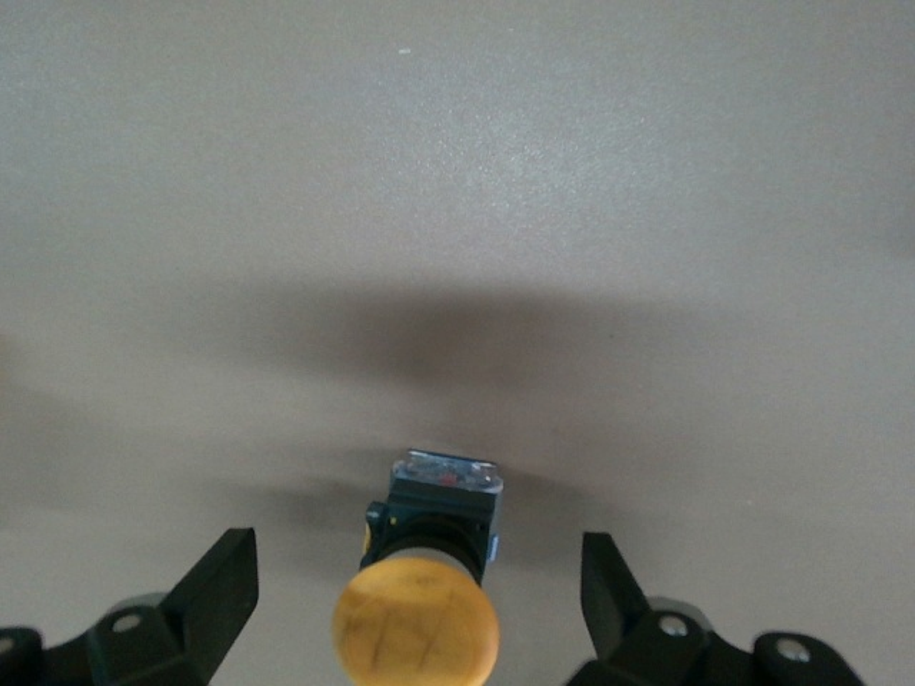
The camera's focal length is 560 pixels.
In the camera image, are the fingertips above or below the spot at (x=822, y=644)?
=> above
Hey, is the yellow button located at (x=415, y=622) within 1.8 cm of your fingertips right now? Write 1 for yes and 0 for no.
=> 0
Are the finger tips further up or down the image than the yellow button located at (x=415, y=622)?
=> up
